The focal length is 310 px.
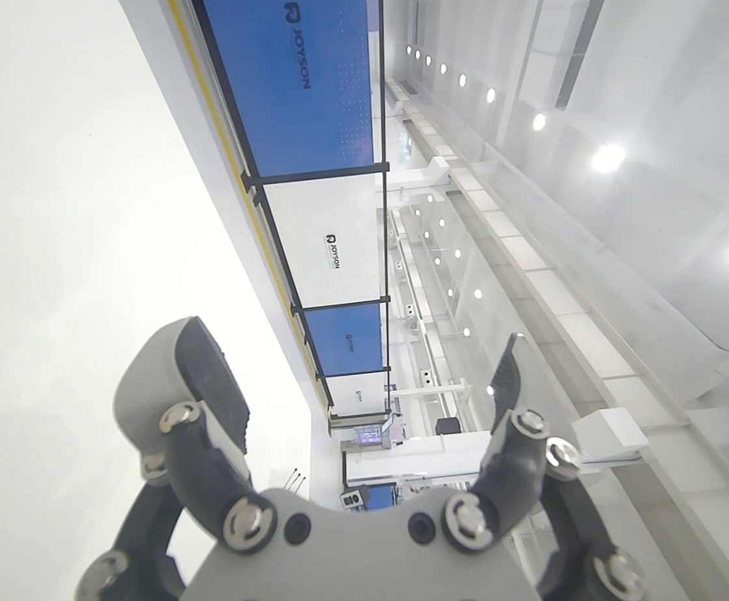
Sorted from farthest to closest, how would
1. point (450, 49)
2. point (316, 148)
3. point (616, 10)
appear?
point (450, 49) > point (616, 10) > point (316, 148)

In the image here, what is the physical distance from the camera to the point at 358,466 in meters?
3.848

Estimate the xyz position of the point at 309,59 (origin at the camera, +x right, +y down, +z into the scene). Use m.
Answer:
(-0.273, -1.193, 1.527)

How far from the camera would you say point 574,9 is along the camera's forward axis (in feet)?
9.353

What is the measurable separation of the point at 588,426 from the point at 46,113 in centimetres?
366.8

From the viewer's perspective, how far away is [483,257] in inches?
190.25

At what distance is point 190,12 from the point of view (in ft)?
5.391

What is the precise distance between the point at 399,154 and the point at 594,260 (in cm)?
410.0

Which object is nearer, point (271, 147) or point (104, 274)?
point (104, 274)

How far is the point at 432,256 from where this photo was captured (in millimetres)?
6509

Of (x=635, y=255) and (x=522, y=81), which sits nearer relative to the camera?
(x=635, y=255)

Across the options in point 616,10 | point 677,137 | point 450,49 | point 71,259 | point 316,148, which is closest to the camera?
point 71,259

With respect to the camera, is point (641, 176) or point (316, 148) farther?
point (641, 176)

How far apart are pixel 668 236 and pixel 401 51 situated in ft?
20.721

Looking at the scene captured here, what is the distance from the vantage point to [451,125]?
5565 millimetres

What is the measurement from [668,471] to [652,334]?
1140 millimetres

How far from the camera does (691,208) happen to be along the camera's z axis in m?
2.199

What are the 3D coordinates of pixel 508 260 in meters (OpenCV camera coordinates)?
(2.066, -0.561, 4.379)

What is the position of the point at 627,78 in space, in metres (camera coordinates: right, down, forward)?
(2.131, -1.806, 2.475)

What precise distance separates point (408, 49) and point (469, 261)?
15.347ft

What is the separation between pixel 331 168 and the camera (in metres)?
1.869

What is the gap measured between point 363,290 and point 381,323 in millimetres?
494

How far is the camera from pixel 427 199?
6155 mm
